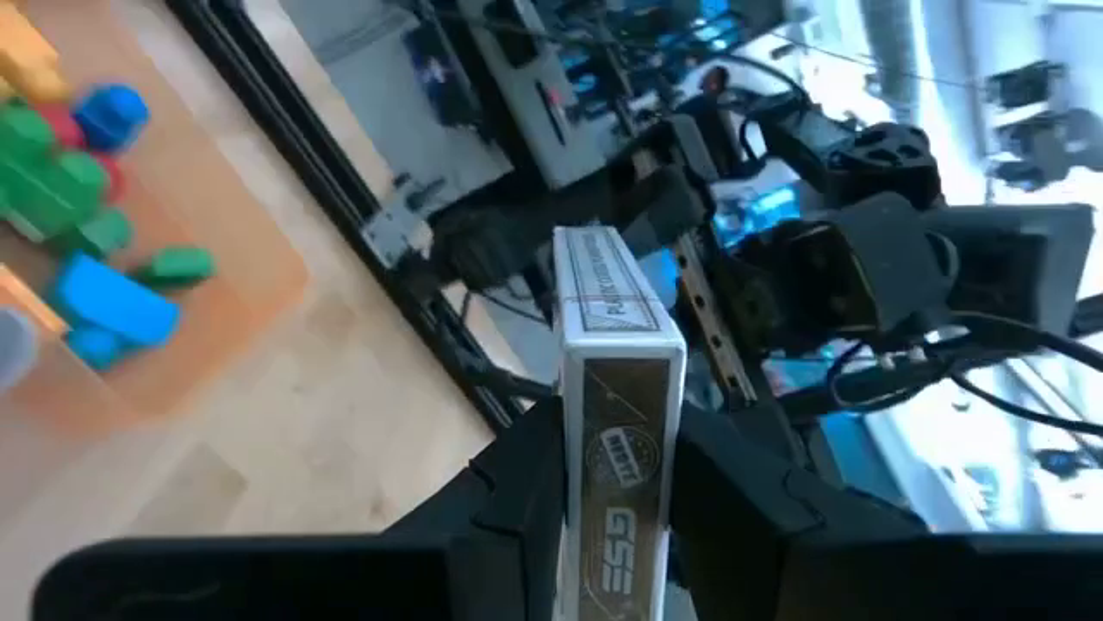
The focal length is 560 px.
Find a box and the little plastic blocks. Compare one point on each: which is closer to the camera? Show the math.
Box: pixel (607, 423), depth ~ 8.8 cm
Little plastic blocks: pixel (87, 207), depth ~ 33.1 cm
Comparison: 8.8 < 33.1
Closer: box
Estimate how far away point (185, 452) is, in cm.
37.1
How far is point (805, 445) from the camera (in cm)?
24.5
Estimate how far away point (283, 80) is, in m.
0.58
